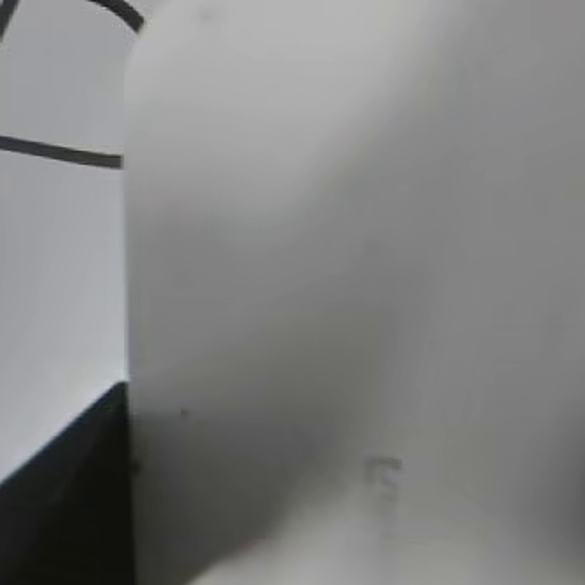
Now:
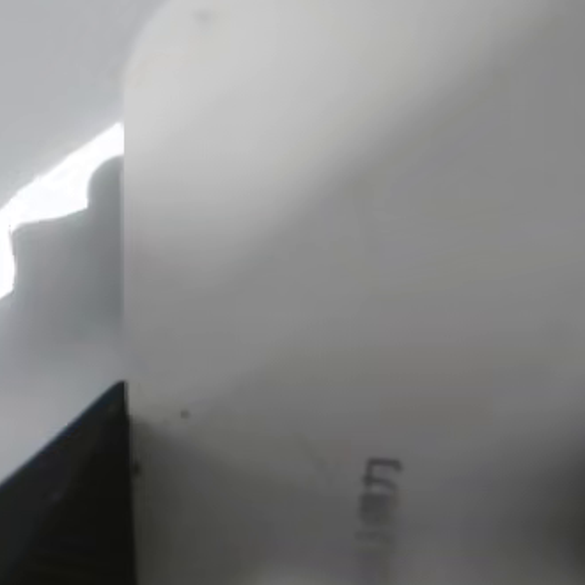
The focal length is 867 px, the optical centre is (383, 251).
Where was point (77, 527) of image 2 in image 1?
on the gripper
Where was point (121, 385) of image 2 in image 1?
on the gripper
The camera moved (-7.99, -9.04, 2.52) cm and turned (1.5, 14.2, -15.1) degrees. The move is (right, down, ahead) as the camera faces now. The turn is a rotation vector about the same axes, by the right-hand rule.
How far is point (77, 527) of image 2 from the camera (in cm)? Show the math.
Match in image 1: it moves with the camera, so can't triangulate
Depth by eye ≈ 8.6 cm
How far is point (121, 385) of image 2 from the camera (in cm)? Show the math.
Match in image 1: it moves with the camera, so can't triangulate
Depth by eye ≈ 11.3 cm
